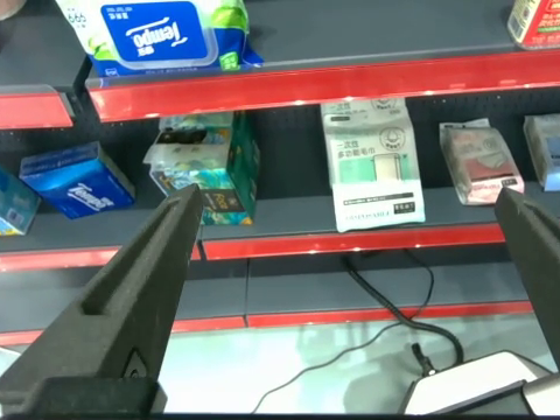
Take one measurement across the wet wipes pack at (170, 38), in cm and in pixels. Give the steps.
True size ≈ 16.9 cm
Edges: (79, 38), (245, 38)
Size in pixels = 245 - 79 = 166 px
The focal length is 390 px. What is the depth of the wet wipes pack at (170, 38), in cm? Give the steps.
Depth = focal length × true size / size in pixels = 390 × 16.9 / 166 = 39.7 cm
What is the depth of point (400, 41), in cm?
43.3
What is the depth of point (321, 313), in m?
1.029
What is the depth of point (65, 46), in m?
0.472
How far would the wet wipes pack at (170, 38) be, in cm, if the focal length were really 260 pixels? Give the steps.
Depth = focal length × true size / size in pixels = 260 × 16.9 / 166 = 26.5 cm
